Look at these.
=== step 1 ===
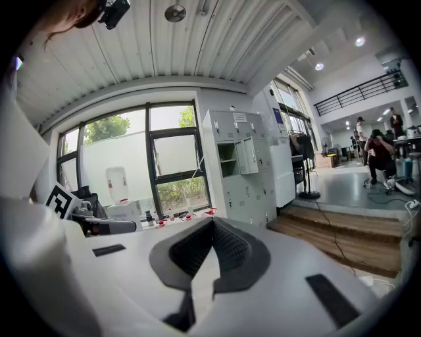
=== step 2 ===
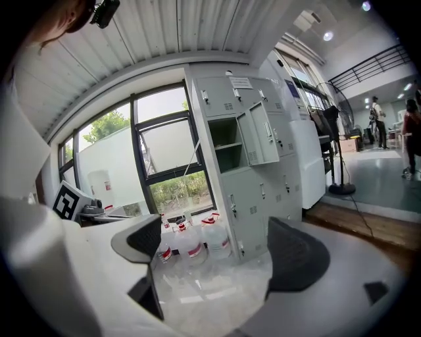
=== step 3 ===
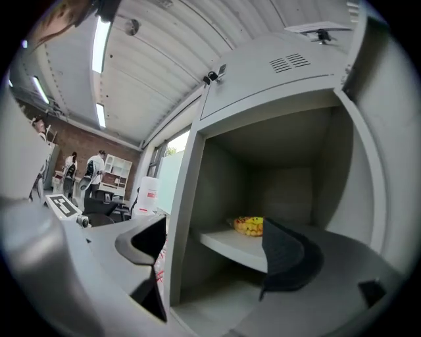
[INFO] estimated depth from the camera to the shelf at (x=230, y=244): 15 cm.
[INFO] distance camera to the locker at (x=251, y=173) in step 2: 77 cm.
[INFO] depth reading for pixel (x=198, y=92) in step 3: 132 cm.
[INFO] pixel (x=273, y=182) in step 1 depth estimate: 141 cm.
